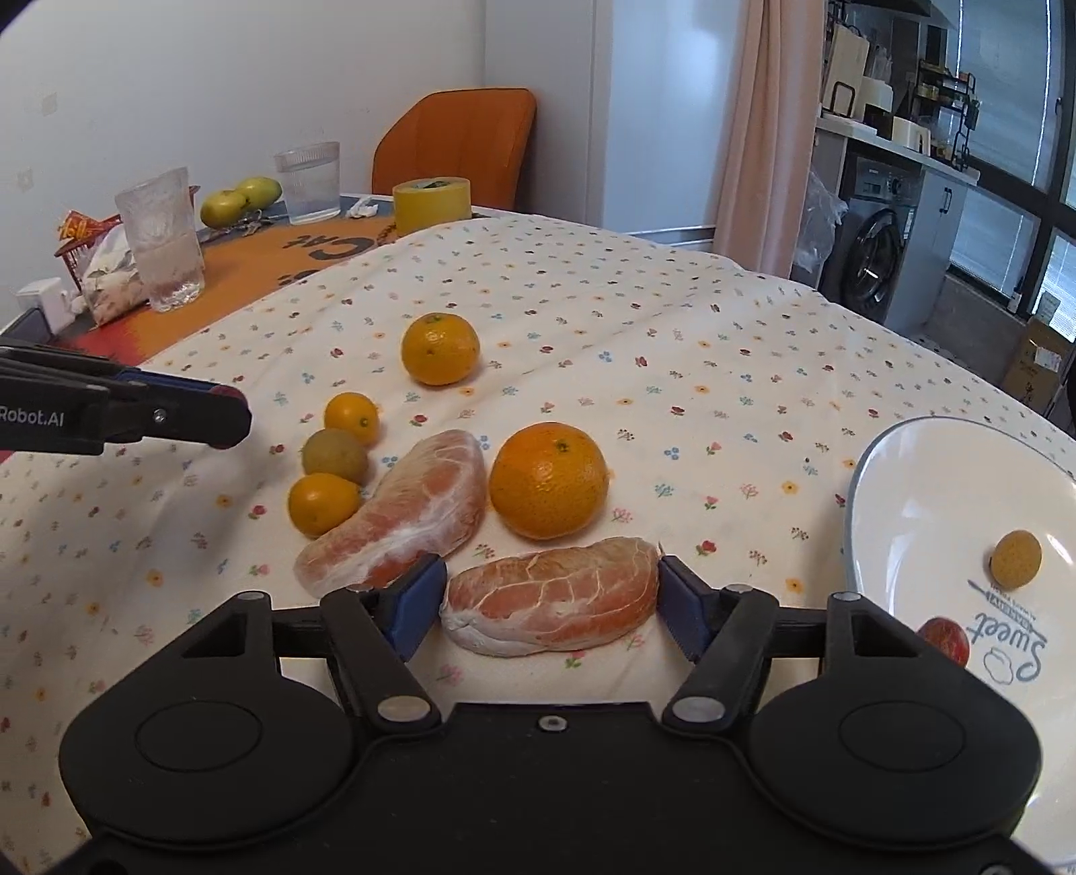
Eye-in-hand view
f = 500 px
The big orange at (551, 475) is approximately 4 cm in width.
The white plate is at a depth of 18 cm.
Depth comparison of the big orange at (551, 475) and the yellow tape roll: the farther is the yellow tape roll.
